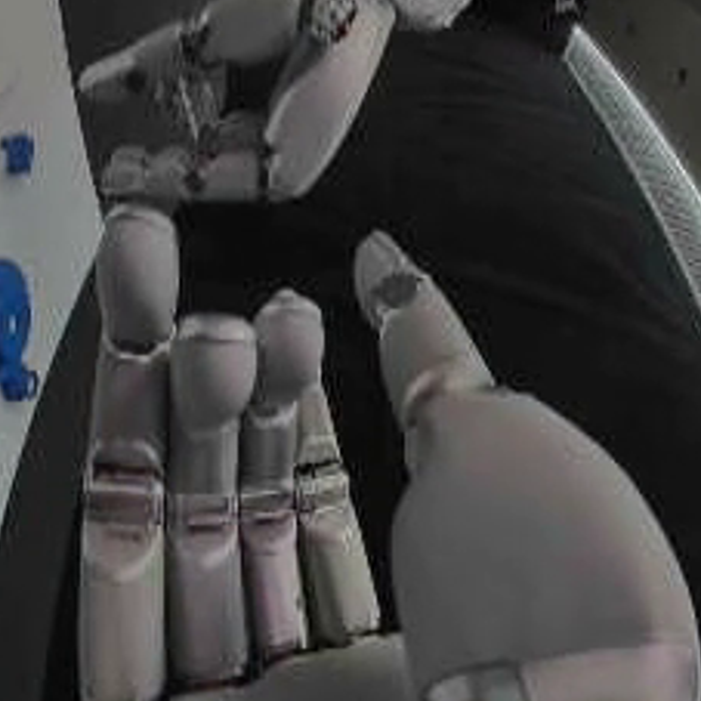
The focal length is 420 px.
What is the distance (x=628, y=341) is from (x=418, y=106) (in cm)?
101.7

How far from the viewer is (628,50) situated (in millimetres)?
1911

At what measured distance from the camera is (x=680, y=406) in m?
1.050

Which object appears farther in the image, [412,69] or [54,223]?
[412,69]

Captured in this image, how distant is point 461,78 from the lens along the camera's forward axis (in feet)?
5.772

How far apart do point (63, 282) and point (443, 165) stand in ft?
4.109

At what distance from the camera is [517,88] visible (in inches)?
74.39

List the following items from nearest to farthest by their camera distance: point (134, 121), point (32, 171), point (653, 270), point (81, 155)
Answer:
point (32, 171) → point (81, 155) → point (134, 121) → point (653, 270)

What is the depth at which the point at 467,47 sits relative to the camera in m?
2.006

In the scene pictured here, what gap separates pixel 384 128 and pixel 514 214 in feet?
1.623

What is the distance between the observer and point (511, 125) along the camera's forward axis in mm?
1638

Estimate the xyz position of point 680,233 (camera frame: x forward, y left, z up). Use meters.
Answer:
(1.492, -1.467, 0.462)

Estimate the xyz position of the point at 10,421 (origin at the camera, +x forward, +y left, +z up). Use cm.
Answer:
(23.1, 23.3, -3.3)

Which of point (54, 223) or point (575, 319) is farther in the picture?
point (575, 319)

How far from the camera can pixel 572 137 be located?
178.9 cm

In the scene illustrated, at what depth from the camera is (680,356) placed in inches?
46.08

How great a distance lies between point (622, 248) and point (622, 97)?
113.3 centimetres

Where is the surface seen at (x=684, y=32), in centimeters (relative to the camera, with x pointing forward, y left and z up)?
(150.8, -167.0, 137.9)

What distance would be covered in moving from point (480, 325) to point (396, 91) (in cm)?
94.1

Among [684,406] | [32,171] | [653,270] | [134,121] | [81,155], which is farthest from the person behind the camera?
[653,270]

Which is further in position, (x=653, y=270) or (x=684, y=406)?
(x=653, y=270)

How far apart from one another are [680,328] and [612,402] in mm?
604

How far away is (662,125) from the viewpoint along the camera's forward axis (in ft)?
5.396
